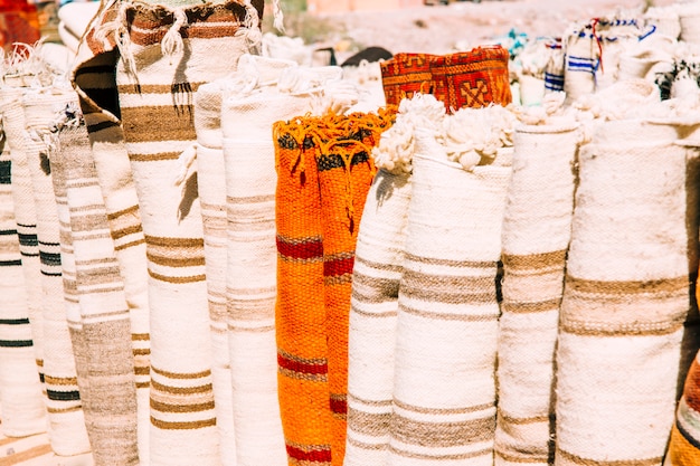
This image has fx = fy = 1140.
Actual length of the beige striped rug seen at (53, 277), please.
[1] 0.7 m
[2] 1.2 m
2
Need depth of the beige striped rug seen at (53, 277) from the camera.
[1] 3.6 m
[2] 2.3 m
1
